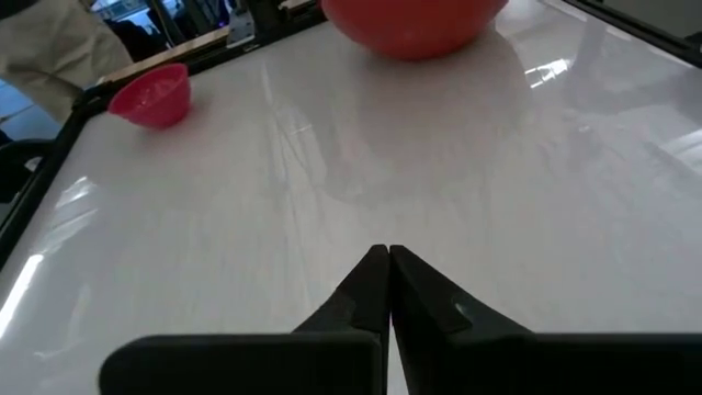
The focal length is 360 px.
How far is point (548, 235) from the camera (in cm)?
23.9
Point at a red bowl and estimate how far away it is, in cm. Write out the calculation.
Position in the image: (139, 108)
Edge pixels: (113, 113), (190, 88)
Apparent size = sqrt((190 - 113)^2 + (113 - 88)^2) = 81 px
Actual size ≈ 10.3 cm
Depth = focal length * actual size / apparent size = 360 * 10.3 / 81 = 45.8 cm
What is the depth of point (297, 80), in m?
0.478
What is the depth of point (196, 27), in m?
1.965
